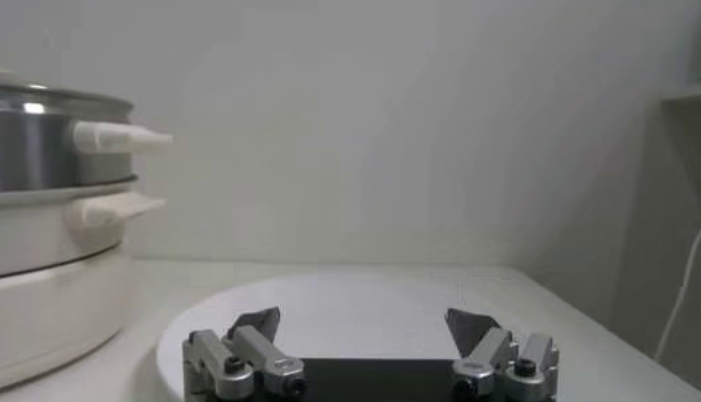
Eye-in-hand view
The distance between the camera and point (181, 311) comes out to 0.489 meters.
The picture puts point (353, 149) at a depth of 0.690 meters.
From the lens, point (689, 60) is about 0.703 meters away.
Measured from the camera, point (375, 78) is 0.676 meters away.
